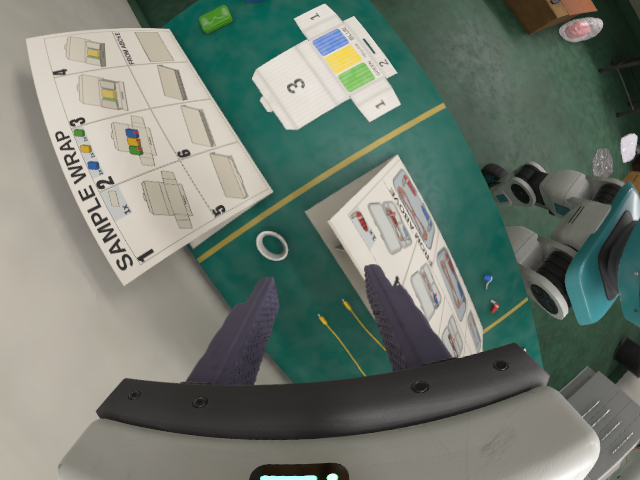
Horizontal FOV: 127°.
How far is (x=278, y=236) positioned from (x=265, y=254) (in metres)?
0.041

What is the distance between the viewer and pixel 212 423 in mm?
58

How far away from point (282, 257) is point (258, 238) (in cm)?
5.4

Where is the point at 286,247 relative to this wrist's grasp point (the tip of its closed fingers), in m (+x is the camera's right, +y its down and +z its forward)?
(-0.060, -0.020, 0.300)

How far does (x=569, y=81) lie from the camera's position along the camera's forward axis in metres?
1.075

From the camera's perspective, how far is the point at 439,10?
3.399 feet

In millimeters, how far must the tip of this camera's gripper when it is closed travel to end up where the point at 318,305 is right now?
350

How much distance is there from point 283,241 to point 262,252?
44 mm

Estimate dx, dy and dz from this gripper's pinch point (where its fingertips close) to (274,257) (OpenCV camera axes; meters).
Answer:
(-0.082, -0.002, 0.307)

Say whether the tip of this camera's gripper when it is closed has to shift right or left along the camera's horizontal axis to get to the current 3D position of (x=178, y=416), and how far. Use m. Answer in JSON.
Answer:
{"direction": "left", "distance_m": 0.038}

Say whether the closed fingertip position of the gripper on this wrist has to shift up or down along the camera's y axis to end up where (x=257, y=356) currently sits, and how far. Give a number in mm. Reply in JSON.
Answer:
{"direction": "down", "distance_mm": 25}

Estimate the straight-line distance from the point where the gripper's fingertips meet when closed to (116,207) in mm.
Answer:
256

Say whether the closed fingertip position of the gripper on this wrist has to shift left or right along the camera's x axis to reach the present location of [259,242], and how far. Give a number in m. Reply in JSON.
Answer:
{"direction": "left", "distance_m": 0.108}

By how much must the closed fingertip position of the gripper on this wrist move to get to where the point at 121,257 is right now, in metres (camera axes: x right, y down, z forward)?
(-0.218, -0.014, 0.058)

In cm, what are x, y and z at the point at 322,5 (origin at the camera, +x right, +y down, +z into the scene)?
(0.5, -44.4, 42.0)

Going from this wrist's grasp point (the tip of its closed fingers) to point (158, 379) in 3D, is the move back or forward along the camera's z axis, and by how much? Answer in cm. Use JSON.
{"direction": "forward", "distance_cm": 8.5}

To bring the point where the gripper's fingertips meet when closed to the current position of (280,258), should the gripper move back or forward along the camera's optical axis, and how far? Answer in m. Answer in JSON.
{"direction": "forward", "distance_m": 0.305}

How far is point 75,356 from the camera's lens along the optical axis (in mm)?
201

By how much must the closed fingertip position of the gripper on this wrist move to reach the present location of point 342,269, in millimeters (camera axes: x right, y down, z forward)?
(41, 20, 319)

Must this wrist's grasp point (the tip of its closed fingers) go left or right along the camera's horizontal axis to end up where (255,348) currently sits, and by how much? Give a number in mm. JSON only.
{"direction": "left", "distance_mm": 32}
